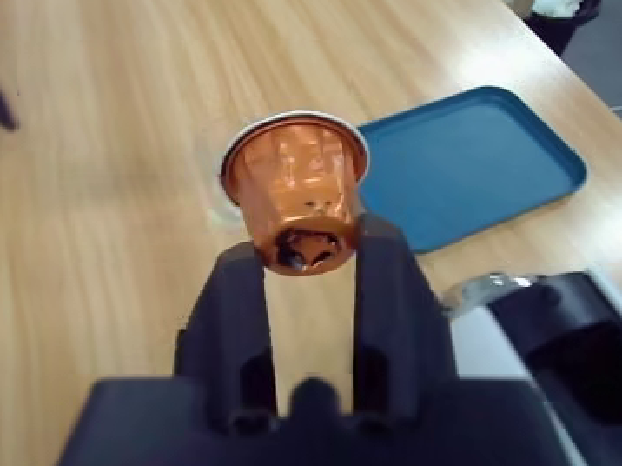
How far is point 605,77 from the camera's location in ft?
5.95

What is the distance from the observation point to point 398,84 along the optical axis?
61.1 cm

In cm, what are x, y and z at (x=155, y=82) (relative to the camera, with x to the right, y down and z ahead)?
(-18.0, -17.3, 60.5)

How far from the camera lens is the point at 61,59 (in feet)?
2.06

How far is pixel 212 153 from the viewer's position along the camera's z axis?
1.781ft

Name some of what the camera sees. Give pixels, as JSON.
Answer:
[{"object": "capsule", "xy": [296, 173]}]

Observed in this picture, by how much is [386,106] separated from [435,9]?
20.6cm

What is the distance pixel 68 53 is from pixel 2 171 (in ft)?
0.63

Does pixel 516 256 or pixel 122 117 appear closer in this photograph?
pixel 516 256

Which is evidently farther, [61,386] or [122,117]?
[122,117]

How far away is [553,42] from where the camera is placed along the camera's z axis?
1.63 metres

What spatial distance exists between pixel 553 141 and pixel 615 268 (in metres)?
0.15

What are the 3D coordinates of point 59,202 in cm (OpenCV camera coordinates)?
(-24.3, -2.9, 50.2)

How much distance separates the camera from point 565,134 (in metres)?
0.57

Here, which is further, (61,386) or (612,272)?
(612,272)

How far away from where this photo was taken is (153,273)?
45.8cm

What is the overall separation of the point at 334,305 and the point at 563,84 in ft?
1.32

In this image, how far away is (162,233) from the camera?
1.584ft
